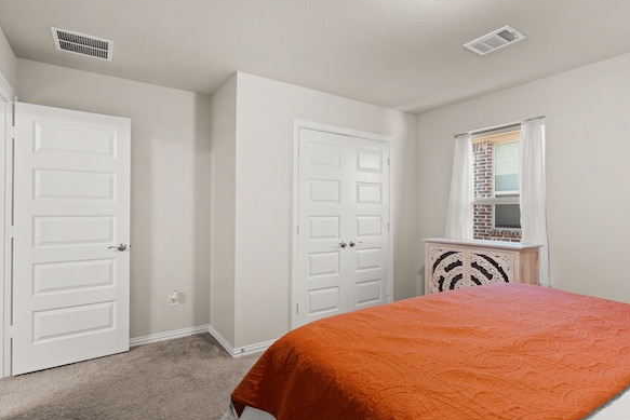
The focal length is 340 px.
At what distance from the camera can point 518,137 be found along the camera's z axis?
363 cm

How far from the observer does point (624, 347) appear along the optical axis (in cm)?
138

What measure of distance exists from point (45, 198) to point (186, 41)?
1.70 metres

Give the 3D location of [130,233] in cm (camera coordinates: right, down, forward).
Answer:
(-176, 23, 319)

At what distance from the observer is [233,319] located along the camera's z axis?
3029mm

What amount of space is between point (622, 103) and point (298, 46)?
2603 mm

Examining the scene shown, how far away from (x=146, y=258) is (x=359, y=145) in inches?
100

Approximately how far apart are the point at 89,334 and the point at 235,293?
49.9 inches

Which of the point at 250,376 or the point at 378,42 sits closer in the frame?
the point at 250,376

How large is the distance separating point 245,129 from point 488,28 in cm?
202

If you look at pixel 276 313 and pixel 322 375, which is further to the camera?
pixel 276 313

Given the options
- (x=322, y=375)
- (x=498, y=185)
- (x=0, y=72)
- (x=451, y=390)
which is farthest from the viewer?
(x=498, y=185)

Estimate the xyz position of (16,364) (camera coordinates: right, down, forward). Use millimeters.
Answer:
(-2303, 1192, 2570)

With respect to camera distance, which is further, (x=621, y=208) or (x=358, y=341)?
(x=621, y=208)

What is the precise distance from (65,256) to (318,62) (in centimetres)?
267

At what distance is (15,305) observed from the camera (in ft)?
8.51

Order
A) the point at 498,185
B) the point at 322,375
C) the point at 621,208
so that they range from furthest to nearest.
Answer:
the point at 498,185
the point at 621,208
the point at 322,375

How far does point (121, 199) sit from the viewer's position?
301cm

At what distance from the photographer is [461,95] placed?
3729 mm

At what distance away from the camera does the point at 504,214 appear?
3.73m

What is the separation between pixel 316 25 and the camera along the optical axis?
7.56ft

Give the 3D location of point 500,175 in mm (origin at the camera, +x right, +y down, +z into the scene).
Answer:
(2011, -376, 3770)

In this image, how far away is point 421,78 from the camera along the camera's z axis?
3.25 metres
